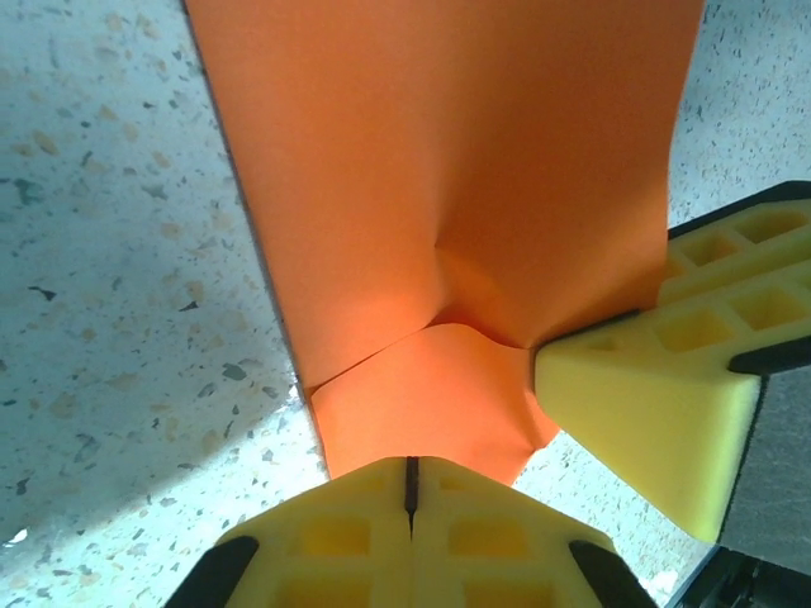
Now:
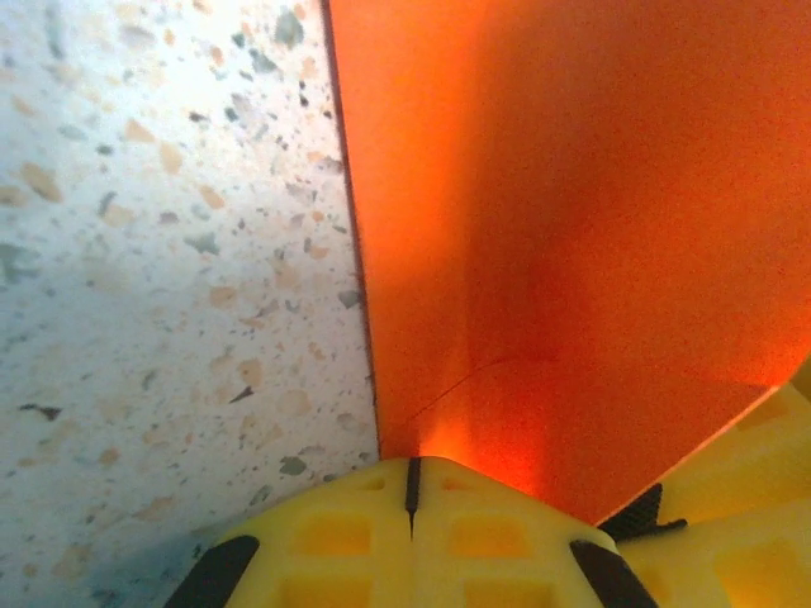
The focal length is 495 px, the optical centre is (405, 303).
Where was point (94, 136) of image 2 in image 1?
[78, 115]
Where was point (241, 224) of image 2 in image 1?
[183, 180]
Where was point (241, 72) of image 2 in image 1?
[180, 76]
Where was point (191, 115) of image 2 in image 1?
[144, 104]
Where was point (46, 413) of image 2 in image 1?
[45, 294]
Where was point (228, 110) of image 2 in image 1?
[171, 101]
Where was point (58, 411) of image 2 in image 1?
[54, 294]
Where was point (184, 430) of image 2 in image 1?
[143, 325]
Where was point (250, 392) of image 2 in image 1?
[195, 305]
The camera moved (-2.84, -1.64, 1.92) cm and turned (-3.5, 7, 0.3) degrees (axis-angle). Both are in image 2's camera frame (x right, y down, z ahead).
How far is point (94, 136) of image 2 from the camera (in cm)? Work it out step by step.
Match in image 1: (78, 115)
Lens distortion: small
Corrected for the turn = (78, 115) rotated by (3.5, -7, -0.3) degrees = (-29, 61)
Parallax in x = -29 - 94 = -123 px
Pixels from centre = -29 - 405 = -434 px
Depth = (focal length * move right - pixels from centre * move ahead) / parallax = (495 * (-2.84) - (-434) * 1.92) / (-123) = (-1405.8 - (-833.28)) / (-123) = -572.52 / (-123) = 4.7 cm
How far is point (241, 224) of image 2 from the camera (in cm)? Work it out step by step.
Match in image 1: (183, 180)
Lens distortion: small
Corrected for the turn = (183, 180) rotated by (3.5, -7, -0.3) degrees = (100, 139)
Parallax in x = 100 - 241 = -141 px
Pixels from centre = 100 - 405 = -305 px
Depth = (focal length * move right - pixels from centre * move ahead) / parallax = (495 * (-2.84) - (-305) * 1.92) / (-141) = (-1405.8 - (-585.6)) / (-141) = -820.2 / (-141) = 5.8 cm
